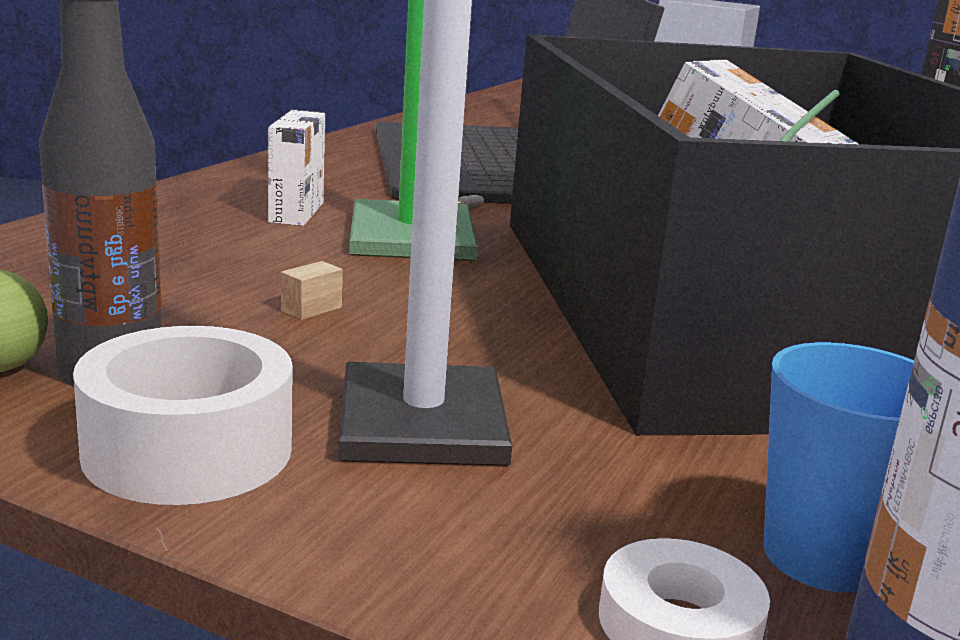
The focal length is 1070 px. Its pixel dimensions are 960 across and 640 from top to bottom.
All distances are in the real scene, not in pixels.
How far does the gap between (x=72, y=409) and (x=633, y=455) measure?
0.309m

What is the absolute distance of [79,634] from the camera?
1.830 meters

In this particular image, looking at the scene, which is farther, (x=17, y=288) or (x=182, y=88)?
(x=182, y=88)

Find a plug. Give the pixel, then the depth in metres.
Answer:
(471, 201), 1.007 metres

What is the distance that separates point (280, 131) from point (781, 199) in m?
0.473

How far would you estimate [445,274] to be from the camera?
56.2 centimetres

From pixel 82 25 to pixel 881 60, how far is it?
12.509 feet

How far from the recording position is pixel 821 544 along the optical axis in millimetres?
473

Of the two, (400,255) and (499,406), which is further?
(400,255)

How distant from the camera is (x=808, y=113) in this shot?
0.795m

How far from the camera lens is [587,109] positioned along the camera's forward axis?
0.717 metres

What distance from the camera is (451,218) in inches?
21.73

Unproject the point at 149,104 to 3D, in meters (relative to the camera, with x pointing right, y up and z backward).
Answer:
(-1.296, 0.845, -4.195)

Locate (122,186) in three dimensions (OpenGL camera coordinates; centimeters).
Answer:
(-19.2, 7.2, -57.4)

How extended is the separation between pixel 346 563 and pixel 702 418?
0.777 ft

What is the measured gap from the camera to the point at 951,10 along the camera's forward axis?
1028mm

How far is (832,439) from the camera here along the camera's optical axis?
1.473ft

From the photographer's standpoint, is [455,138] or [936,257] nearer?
[455,138]
